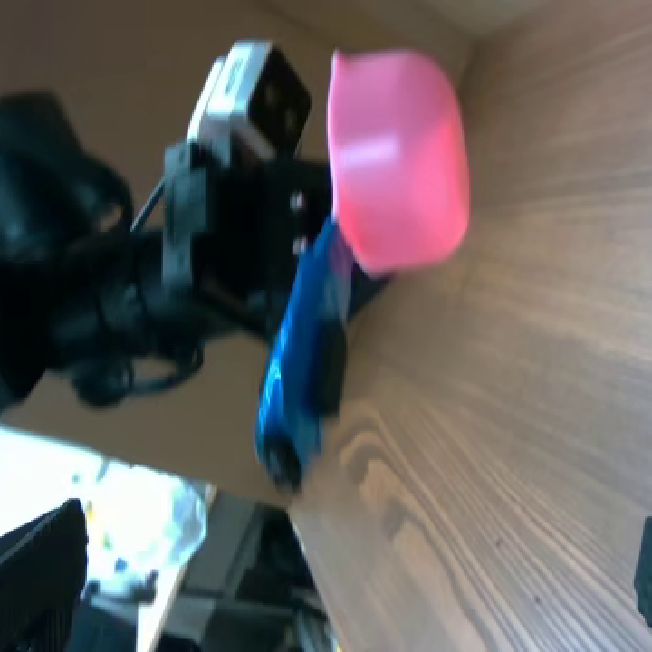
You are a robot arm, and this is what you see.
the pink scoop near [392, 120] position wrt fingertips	0.5 cm right, 5.4 cm up, 11.1 cm forward
